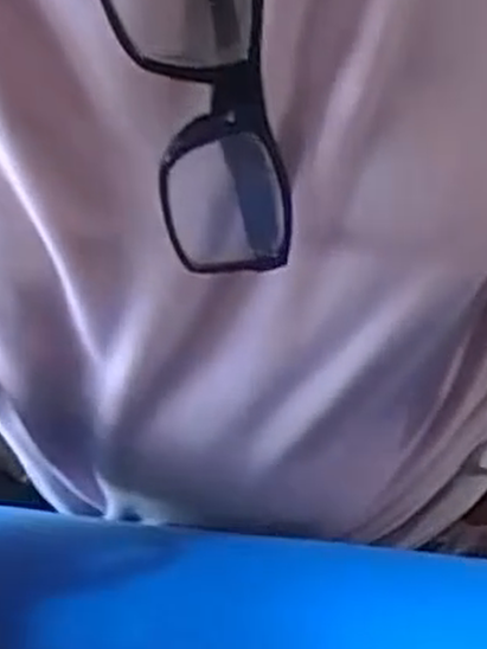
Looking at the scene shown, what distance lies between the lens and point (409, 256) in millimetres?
315

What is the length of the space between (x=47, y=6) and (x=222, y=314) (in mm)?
119

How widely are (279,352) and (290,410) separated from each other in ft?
0.105

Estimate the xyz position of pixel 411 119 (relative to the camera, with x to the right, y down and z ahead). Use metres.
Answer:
(0.050, -0.060, 0.279)

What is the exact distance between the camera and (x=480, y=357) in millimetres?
427

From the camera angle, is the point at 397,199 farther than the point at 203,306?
No

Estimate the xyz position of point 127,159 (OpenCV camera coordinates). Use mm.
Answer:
(-32, -46, 279)

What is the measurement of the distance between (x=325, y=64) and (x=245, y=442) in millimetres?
169

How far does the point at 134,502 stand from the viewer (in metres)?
0.448

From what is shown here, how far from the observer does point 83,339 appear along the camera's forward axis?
0.343m

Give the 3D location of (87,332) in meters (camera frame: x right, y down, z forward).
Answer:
(-0.054, 0.004, 0.336)

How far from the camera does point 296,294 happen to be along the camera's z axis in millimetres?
325

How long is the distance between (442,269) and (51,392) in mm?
163

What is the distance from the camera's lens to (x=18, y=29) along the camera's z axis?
0.251m

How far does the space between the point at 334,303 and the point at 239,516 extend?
0.504 ft

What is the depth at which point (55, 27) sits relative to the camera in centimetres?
25.1

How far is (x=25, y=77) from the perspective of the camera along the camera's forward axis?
25.9 centimetres

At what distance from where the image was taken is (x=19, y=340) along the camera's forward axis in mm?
349

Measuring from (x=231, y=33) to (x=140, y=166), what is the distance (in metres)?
0.049
